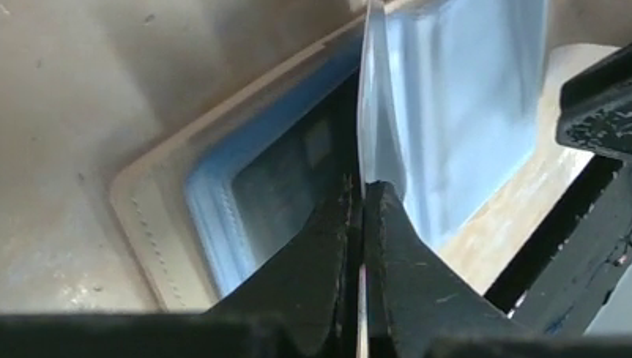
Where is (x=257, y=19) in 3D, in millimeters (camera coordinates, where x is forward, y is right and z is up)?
(144, -12, 34)

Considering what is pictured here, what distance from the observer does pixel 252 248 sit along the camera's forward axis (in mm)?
166

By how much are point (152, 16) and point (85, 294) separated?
5.9 centimetres

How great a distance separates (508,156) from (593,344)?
217mm

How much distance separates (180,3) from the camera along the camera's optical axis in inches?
5.10

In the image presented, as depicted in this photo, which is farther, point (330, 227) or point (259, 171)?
point (259, 171)

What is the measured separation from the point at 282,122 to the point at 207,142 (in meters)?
0.018

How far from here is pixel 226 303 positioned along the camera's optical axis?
86mm

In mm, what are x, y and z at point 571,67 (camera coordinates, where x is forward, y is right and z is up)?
(267, 104, 45)

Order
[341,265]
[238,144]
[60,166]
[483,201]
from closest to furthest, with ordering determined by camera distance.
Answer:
[341,265] → [60,166] → [238,144] → [483,201]

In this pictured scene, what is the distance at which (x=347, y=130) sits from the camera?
17.3cm

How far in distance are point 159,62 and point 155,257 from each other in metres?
0.046

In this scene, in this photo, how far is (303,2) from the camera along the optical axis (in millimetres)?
151

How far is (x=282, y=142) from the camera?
15.9cm

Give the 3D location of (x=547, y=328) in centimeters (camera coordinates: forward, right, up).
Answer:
(38.1, 12.9, -8.3)

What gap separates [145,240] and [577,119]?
14.8 centimetres

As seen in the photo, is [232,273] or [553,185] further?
[553,185]

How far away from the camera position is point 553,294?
0.368 metres

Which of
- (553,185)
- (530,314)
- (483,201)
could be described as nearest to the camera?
(483,201)

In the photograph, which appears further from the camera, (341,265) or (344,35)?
(344,35)

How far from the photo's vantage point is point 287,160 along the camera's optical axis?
0.533 feet

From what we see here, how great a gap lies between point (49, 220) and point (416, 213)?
11.8cm

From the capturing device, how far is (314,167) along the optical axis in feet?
0.557
